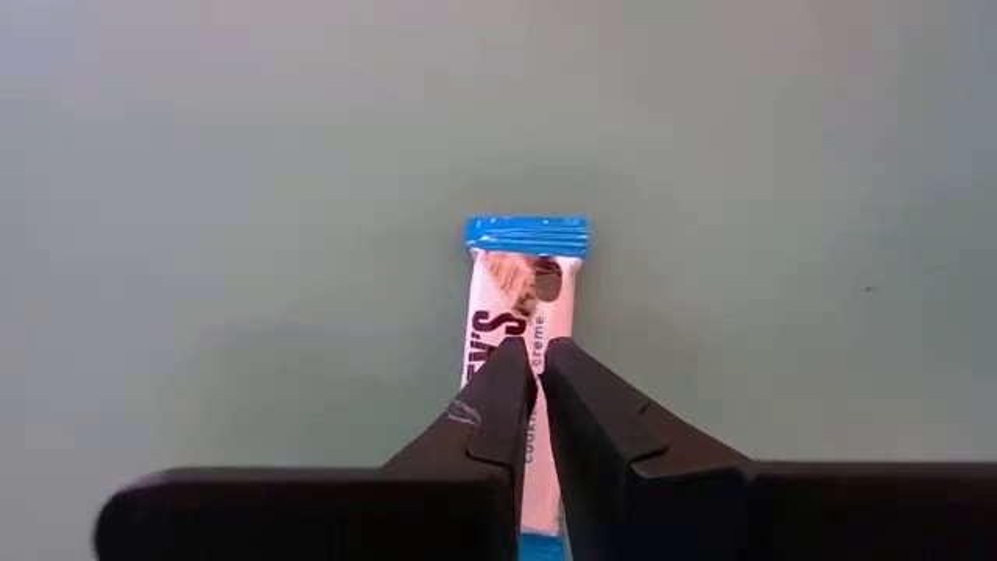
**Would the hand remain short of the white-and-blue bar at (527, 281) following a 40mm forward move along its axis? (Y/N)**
N

